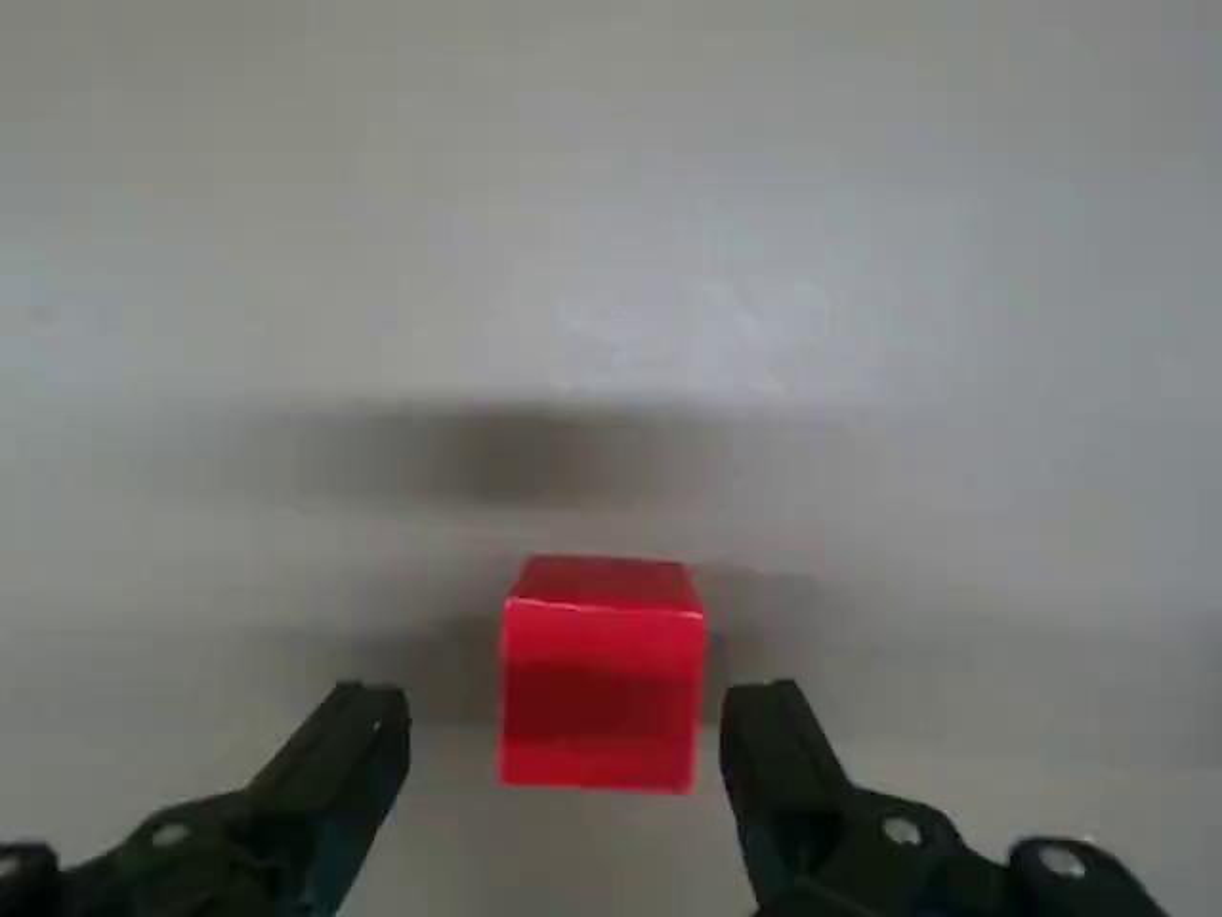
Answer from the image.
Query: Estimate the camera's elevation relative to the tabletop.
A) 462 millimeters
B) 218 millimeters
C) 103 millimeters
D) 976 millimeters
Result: B
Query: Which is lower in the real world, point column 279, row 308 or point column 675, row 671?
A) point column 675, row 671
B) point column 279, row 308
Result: B
